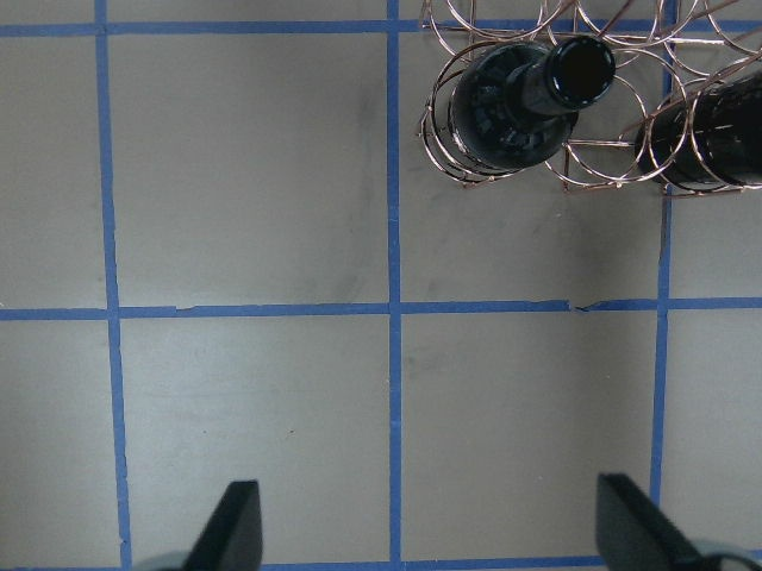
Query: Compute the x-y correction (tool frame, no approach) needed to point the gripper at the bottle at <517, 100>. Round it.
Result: Aligning the claw with the bottle at <517, 100> in the gripper's own frame takes 5 cm right and 14 cm up.
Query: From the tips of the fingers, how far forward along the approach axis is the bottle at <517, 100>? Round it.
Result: The along-axis distance from the fingertips to the bottle at <517, 100> works out to 13 cm.
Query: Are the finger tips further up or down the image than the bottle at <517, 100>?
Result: The finger tips are further down in the image.
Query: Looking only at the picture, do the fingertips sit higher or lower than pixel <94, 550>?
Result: In the picture, the fingertips appear higher than pixel <94, 550>.
